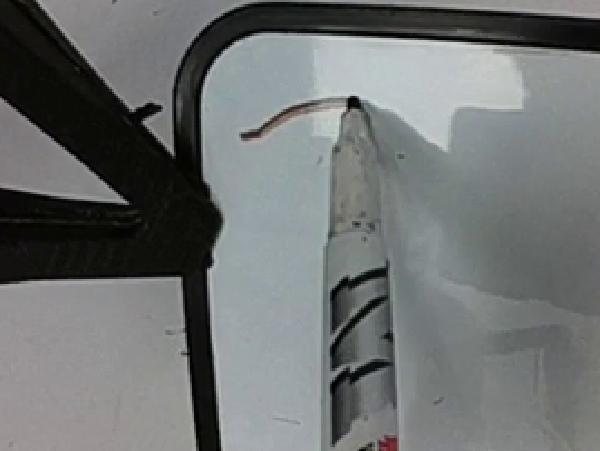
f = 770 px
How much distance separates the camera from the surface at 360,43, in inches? It's about 5.4 in away.
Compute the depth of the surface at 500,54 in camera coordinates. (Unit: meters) That's 0.129 m.
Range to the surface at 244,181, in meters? 0.154 m from the camera.
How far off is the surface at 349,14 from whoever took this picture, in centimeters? It's roughly 13.6 cm from the lens.
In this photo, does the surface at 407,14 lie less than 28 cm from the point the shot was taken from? Yes.
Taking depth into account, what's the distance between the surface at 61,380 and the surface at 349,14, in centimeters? Best guess: 24.7 cm.
